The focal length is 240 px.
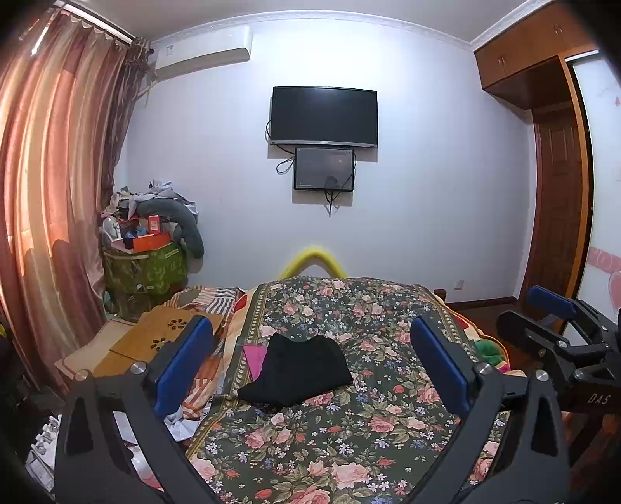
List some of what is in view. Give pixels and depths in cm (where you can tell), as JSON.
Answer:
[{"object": "wooden lap desk", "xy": [155, 337], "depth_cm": 65.7}, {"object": "TV", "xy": [324, 116], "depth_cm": 142.0}, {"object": "wardrobe", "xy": [559, 194]}, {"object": "cluttered green bin", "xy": [147, 268], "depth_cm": 125.8}, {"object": "floral bedspread", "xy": [349, 427], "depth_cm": 33.9}, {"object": "pink cloth", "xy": [254, 355], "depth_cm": 61.2}]

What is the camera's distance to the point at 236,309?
0.904m

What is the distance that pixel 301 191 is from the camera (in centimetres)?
161.6

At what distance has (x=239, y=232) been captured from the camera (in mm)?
1683

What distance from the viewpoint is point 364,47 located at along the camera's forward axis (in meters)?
1.324

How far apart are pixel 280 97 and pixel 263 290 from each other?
4.228 feet

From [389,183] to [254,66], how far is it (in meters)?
1.365

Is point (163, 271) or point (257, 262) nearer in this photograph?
point (163, 271)

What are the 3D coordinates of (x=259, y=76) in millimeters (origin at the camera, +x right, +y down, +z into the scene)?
(-383, -1284, 1395)

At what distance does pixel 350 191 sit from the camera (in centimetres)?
154.7

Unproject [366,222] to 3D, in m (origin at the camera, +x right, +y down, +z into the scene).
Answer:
(0.396, -0.195, 1.671)

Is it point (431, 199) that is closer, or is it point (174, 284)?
point (174, 284)

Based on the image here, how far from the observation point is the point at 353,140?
1.458m

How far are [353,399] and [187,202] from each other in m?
1.655

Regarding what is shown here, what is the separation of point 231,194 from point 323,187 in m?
0.654

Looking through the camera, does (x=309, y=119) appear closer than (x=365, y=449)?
No

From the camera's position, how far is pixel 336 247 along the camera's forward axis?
1.714 meters

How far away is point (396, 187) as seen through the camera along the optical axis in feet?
5.272
